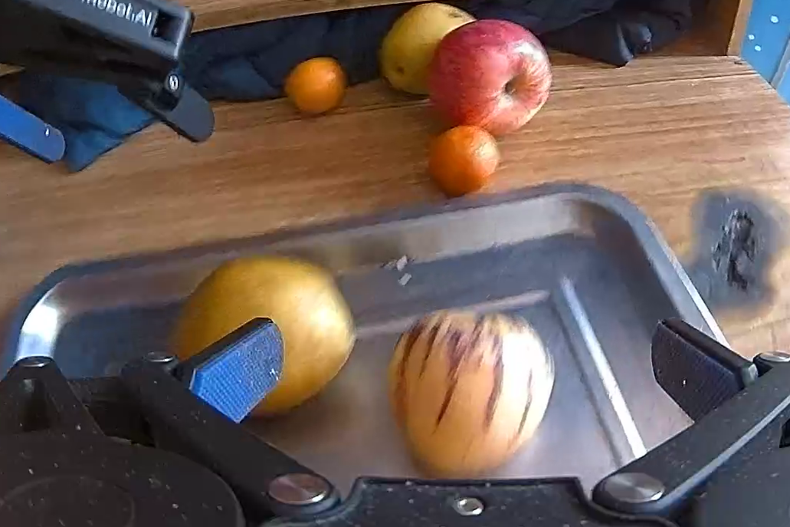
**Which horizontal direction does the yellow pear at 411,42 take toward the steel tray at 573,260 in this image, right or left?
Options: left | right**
right

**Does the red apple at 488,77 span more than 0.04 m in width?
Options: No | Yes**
Yes

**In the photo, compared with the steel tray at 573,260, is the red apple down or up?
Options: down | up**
up

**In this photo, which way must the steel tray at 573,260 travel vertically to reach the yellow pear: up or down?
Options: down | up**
up

